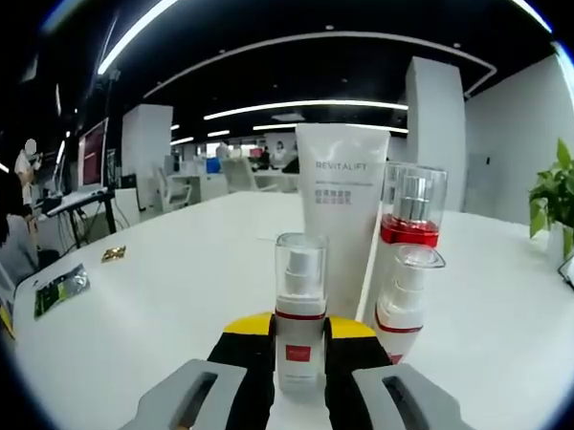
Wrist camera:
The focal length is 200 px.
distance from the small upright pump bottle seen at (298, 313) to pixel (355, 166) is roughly 4 in
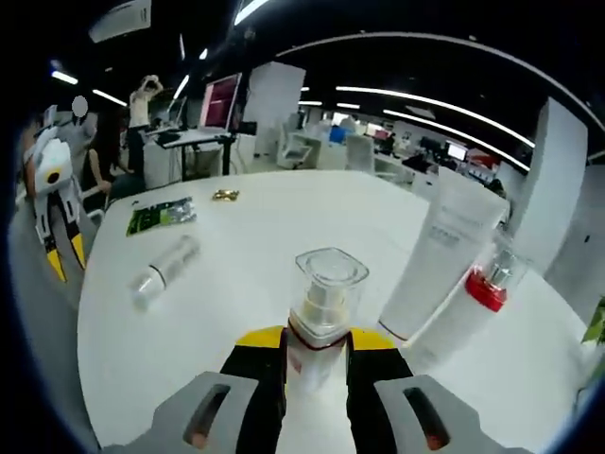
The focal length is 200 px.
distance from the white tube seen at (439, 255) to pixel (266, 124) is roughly 179 in
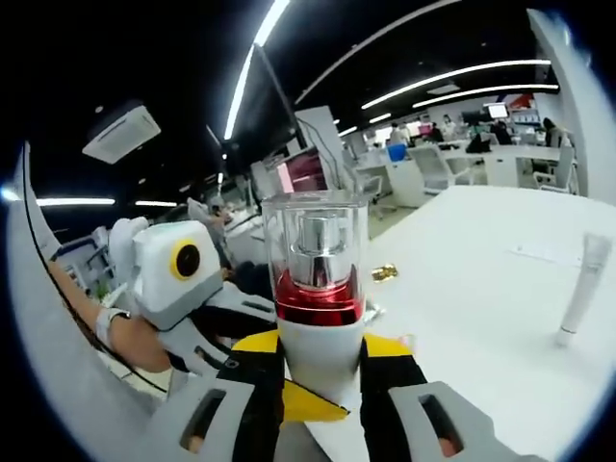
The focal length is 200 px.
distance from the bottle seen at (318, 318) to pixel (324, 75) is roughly 157 in
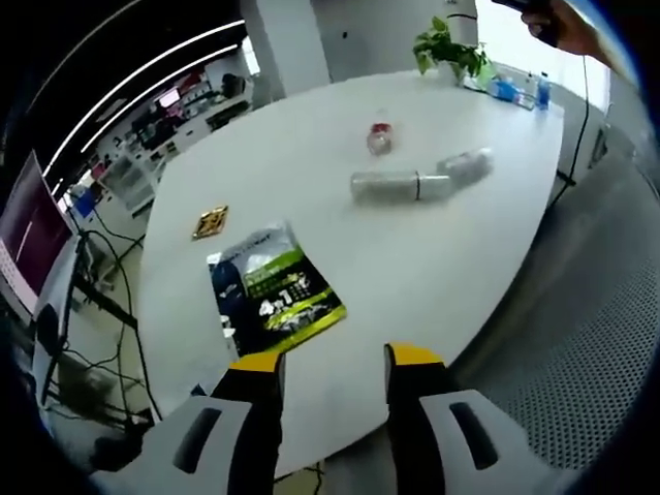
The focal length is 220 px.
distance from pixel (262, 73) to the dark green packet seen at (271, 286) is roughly 129 in
